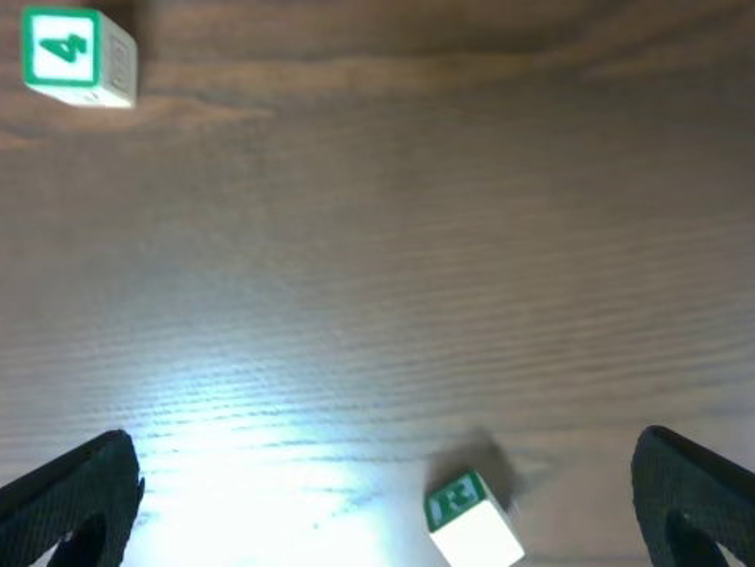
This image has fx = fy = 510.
Q1. If we only count the gripper's forward direction, how far is the block near (x=79, y=52) from the fingertips?
A. 28.5 cm B. 13.8 cm
A1. B. 13.8 cm

Q2. Would the gripper have to move left or right to meet the block near (x=79, y=52)?
A. left B. right
A2. A. left

Q3. up or down, tool frame, gripper line to the block near (x=79, y=52), how far
A. 7.0 cm down B. 7.0 cm up
A3. B. 7.0 cm up

